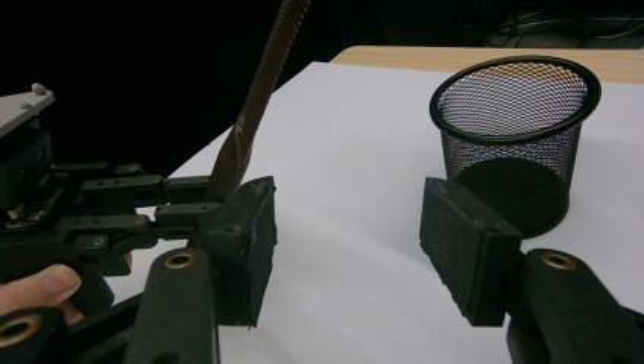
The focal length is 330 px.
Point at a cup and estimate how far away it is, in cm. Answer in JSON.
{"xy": [511, 108], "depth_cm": 22.9}
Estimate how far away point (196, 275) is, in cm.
6.0
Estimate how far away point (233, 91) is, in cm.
133.3
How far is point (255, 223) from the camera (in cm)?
7.6
